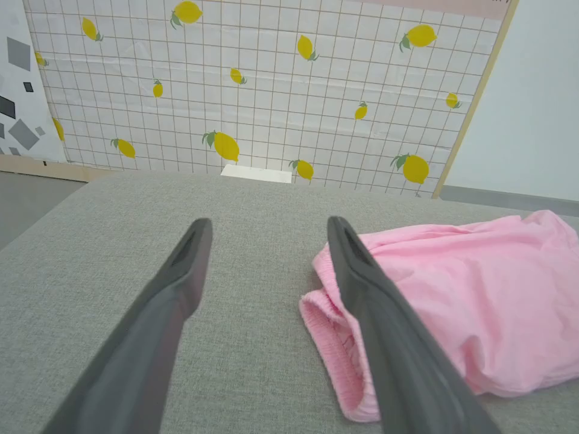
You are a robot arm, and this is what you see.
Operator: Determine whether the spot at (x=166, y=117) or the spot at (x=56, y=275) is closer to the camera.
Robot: the spot at (x=56, y=275)
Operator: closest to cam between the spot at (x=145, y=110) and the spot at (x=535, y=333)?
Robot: the spot at (x=535, y=333)
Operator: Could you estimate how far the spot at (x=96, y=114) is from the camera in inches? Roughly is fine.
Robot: 33 inches
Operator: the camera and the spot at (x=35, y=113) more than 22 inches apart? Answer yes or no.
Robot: yes
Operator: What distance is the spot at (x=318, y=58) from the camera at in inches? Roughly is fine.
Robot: 30 inches
